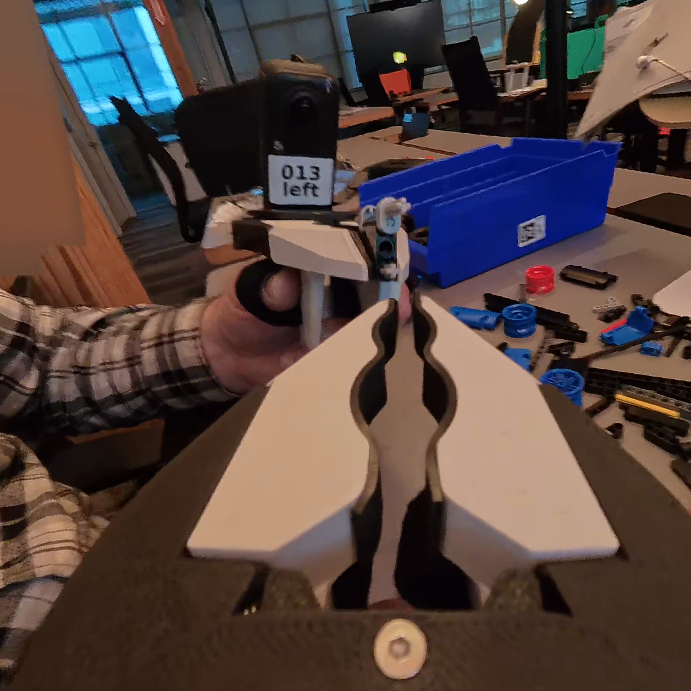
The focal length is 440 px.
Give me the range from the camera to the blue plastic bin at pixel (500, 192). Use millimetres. 478 mm
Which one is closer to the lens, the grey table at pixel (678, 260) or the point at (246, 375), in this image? The point at (246, 375)
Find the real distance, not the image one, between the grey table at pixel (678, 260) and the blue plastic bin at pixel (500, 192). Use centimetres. 20.7 cm
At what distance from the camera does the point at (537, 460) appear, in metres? 0.074 m
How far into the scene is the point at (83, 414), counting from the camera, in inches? 15.6 in
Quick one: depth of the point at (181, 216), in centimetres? 236.3 cm
